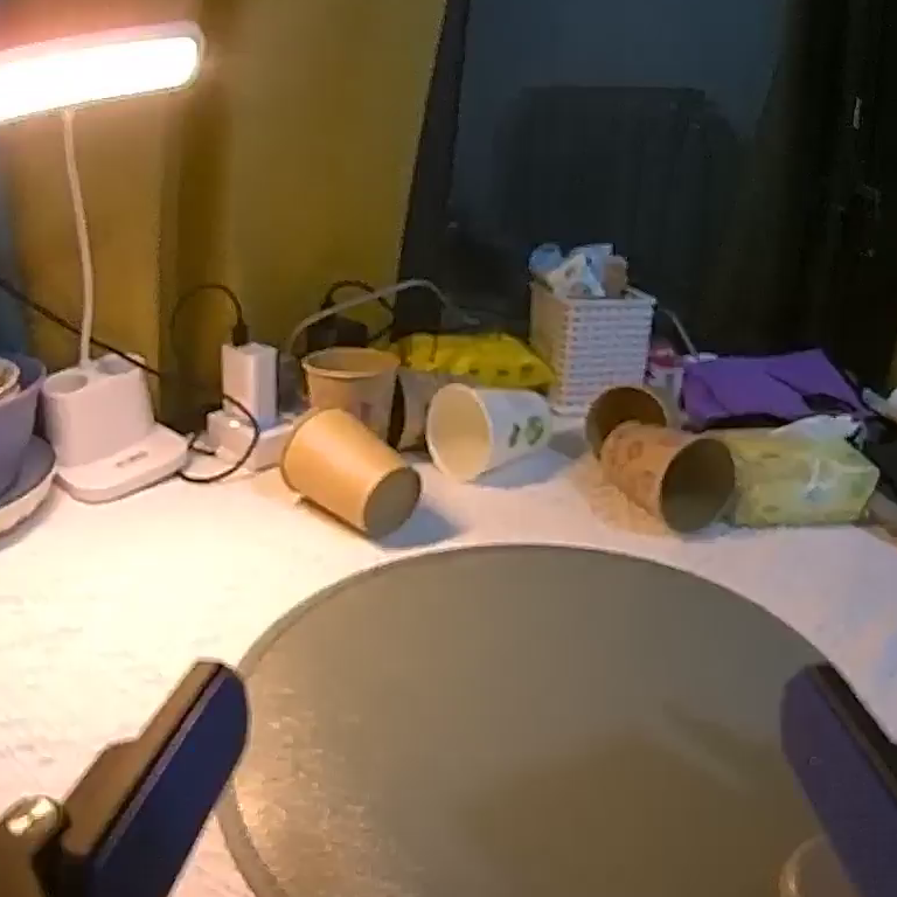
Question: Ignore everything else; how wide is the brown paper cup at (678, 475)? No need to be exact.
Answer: 100 millimeters

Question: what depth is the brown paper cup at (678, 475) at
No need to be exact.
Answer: 530 millimeters

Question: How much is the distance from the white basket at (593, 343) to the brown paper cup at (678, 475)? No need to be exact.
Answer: 204 millimeters

